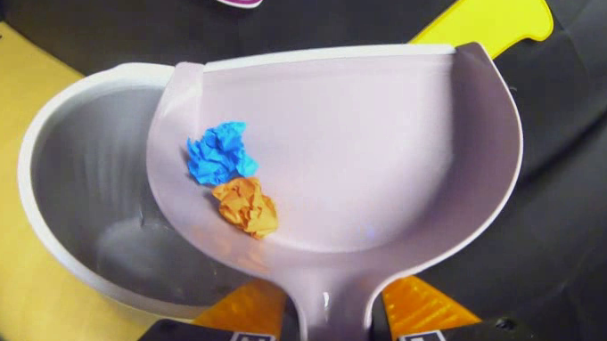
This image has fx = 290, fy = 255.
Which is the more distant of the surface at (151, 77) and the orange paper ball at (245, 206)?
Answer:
surface at (151, 77)
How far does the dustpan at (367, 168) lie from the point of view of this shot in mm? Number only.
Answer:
142
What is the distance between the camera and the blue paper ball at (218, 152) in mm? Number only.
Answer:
158
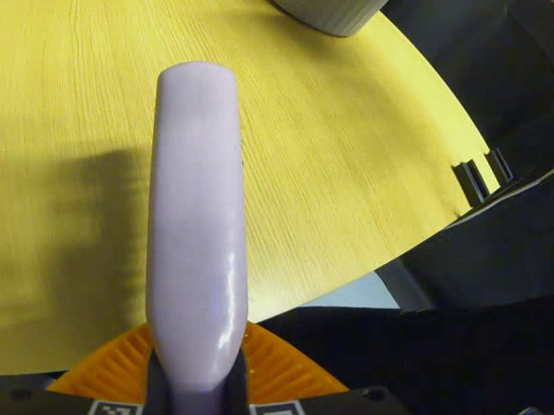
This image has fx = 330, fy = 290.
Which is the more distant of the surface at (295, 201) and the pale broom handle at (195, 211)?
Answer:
surface at (295, 201)
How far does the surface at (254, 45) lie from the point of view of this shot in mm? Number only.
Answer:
335
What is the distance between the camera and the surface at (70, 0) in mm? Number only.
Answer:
241
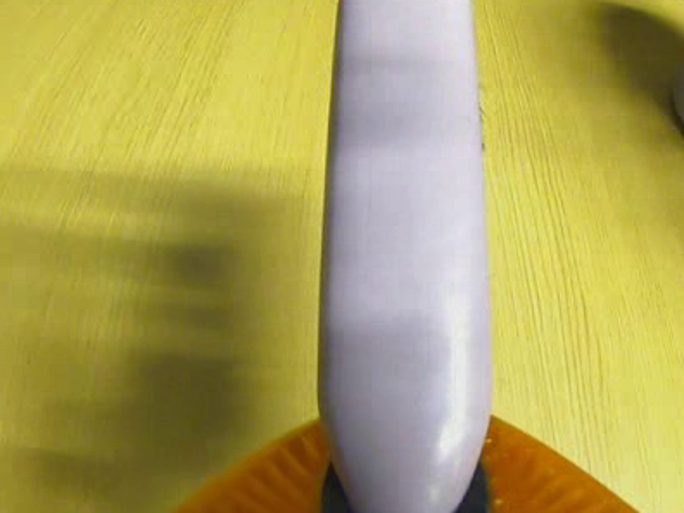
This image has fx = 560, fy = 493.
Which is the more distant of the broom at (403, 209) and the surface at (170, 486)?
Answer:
surface at (170, 486)
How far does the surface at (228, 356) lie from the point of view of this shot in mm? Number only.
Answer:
278
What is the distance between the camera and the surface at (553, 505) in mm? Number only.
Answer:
95
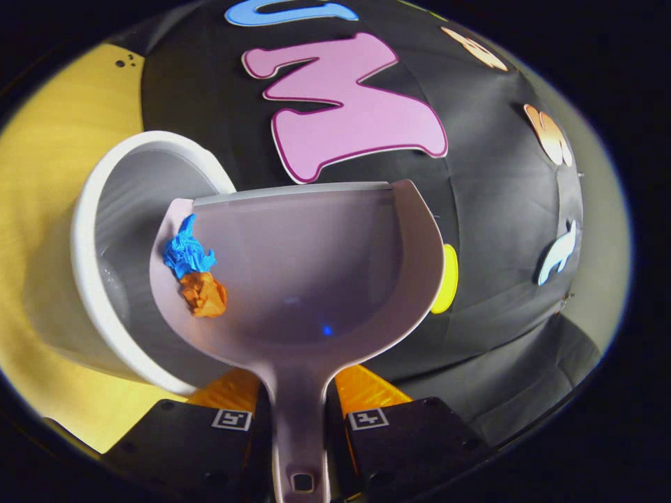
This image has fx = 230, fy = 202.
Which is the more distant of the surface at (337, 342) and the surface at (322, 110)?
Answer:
surface at (322, 110)
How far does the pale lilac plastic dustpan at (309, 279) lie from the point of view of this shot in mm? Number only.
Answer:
152
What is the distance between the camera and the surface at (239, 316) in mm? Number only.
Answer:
137
